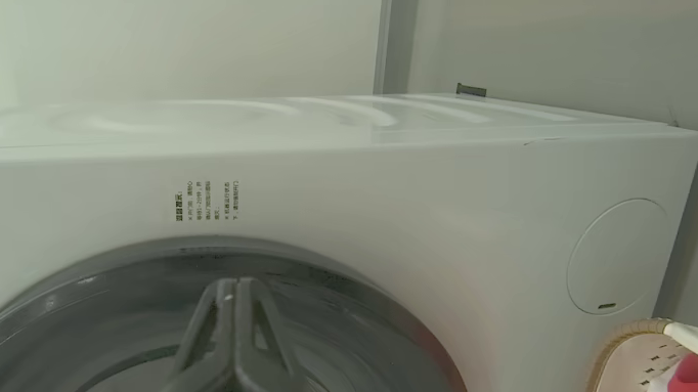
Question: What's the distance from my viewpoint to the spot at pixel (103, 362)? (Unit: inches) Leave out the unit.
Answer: 14.5

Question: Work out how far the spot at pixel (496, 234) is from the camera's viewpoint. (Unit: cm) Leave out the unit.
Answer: 45.8

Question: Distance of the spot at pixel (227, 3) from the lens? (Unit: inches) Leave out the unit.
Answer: 36.9

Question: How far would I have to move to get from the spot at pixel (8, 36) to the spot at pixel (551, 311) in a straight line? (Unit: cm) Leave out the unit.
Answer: 91.9

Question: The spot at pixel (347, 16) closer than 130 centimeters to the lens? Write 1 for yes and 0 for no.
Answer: 1

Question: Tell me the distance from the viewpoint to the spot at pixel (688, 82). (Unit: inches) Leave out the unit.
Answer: 22.1

